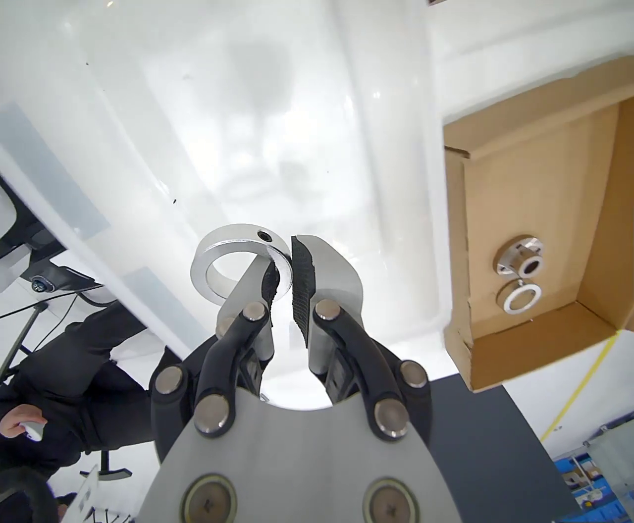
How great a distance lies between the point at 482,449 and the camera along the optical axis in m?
0.628

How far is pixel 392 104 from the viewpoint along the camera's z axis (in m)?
0.177

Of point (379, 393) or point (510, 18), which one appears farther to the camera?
point (510, 18)

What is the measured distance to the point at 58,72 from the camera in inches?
6.07

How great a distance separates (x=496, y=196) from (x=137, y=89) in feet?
1.051

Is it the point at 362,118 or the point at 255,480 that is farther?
the point at 362,118

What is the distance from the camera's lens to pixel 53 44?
0.146 meters

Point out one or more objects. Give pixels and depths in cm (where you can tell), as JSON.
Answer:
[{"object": "silver metal ring", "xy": [233, 267]}, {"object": "clear plastic tray", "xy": [297, 124]}, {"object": "flanged hub", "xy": [525, 259], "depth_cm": 23.9}, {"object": "flat ring", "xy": [519, 297]}]

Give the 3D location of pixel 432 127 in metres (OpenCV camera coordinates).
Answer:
(0.107, -0.104, 0.186)

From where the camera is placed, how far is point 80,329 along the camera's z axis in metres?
0.717

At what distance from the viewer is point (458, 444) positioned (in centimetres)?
65.9

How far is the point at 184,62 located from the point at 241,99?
0.143ft

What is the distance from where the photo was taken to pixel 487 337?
1.087ft

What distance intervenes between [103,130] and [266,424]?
0.231m

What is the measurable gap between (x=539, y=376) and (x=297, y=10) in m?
2.761

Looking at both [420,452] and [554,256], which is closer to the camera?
[420,452]

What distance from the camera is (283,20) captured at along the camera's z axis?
14.9cm

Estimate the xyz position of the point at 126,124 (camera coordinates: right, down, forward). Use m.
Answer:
(-0.135, -0.100, 0.177)
